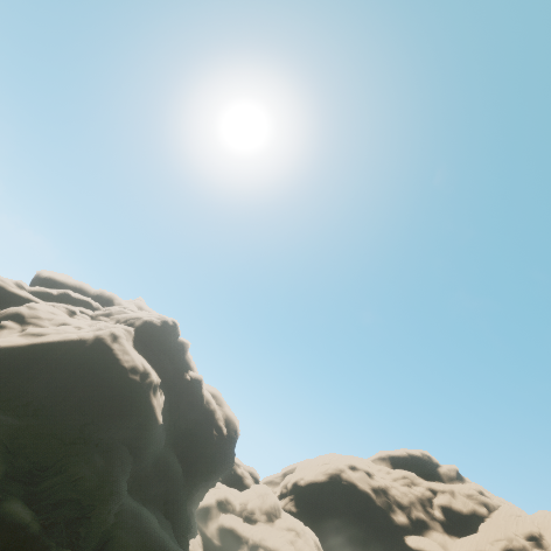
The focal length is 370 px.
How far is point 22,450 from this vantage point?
33343mm

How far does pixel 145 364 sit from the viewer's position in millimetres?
46970

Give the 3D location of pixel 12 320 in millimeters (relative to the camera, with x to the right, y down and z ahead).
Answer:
(-30845, 5463, 43084)

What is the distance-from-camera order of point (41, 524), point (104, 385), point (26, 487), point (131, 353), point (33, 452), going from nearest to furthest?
1. point (41, 524)
2. point (26, 487)
3. point (33, 452)
4. point (104, 385)
5. point (131, 353)

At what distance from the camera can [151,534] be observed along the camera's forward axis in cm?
4118

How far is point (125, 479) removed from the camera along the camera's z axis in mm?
39194

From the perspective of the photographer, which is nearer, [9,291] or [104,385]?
[104,385]

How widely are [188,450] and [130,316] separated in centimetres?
2267

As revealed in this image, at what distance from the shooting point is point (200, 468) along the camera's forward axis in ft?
187

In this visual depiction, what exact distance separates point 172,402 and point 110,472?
20.1m

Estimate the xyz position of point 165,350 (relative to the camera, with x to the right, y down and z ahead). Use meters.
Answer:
(-18.34, 12.74, 61.14)

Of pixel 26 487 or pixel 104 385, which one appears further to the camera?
pixel 104 385

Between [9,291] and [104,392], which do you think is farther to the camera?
[9,291]

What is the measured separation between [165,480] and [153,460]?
4.80 meters

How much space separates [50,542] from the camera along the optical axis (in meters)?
29.8

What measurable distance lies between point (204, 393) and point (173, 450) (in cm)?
1249

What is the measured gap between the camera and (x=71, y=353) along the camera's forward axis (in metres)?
40.9

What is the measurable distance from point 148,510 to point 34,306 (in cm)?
2926

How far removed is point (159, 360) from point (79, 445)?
18912mm

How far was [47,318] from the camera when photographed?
152 feet

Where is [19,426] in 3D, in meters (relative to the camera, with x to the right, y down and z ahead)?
(-24.16, 14.38, 34.41)

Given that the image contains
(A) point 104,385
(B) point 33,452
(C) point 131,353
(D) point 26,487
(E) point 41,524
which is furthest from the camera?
(C) point 131,353

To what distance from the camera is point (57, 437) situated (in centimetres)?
3667
